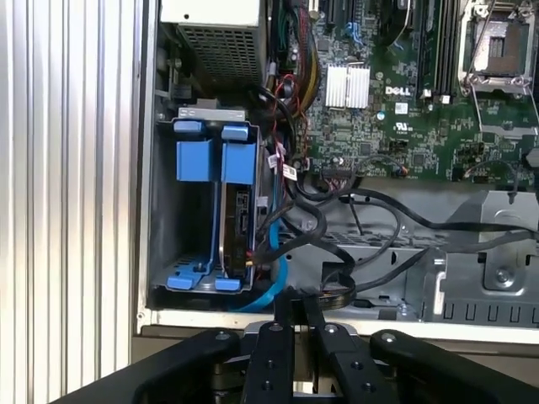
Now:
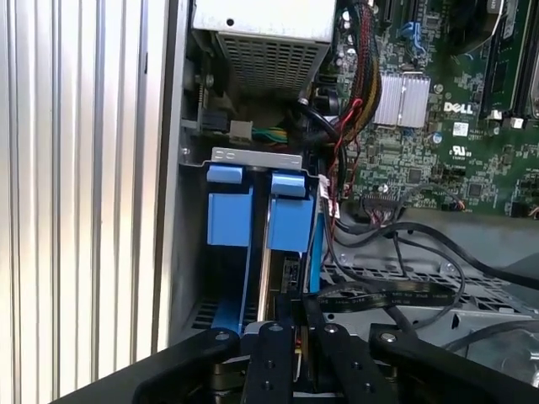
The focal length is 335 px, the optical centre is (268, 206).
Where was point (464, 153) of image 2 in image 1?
[406, 128]
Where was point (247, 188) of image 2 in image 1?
[206, 138]
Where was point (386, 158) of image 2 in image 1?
[340, 135]
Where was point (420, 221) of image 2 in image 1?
[373, 189]
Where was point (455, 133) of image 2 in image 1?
[397, 112]
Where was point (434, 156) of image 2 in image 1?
[381, 132]
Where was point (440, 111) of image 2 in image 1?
[382, 94]
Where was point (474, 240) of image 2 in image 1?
[424, 204]
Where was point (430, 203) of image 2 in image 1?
[381, 172]
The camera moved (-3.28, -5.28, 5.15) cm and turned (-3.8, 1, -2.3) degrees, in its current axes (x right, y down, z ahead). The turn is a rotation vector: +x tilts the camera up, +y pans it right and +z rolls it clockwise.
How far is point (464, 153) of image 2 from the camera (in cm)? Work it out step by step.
Match in image 1: (406, 128)
Lens distortion: small
With the camera's turn undone = (406, 128) rotated by (3.8, -1, 2.3) degrees = (405, 110)
Shift in x = 405 - 464 = -59 px
Pixels from centre = 405 - 268 = 137 px
Depth = (focal length * move right - pixels from centre * move ahead) / shift = (335 * (-3.28) - 137 * 5.15) / (-59) = (-1098.8 - 705.55) / (-59) = -1804.35 / (-59) = 30.6 cm
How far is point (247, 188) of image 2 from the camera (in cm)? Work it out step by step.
Match in image 1: (206, 138)
Lens distortion: small
With the camera's turn undone = (206, 138) rotated by (3.8, -1, 2.3) degrees = (202, 112)
Shift in y = 112 - 188 = -76 px
Pixels from centre = 112 - 206 = -94 px
Depth = (focal length * move down - pixels from centre * move ahead) / shift = (335 * (-5.28) - (-94) * 5.15) / (-76) = (-1768.8 - (-484.1)) / (-76) = -1284.7 / (-76) = 16.9 cm
